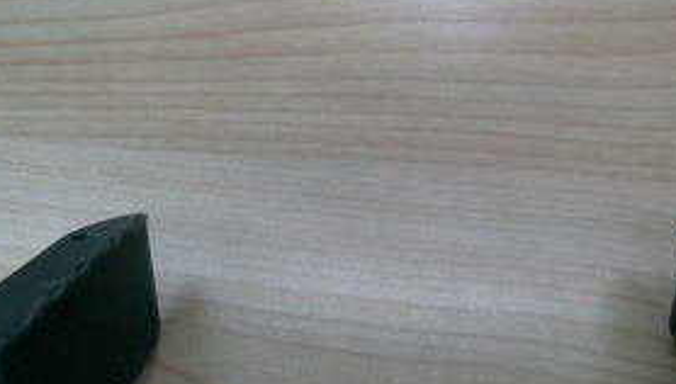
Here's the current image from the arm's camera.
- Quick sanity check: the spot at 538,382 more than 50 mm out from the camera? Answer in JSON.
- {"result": true}
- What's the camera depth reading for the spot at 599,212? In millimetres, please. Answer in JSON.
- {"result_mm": 105}
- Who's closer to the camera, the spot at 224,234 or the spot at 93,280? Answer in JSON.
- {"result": "spot at 93,280"}
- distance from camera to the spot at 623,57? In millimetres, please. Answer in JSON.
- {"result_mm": 123}
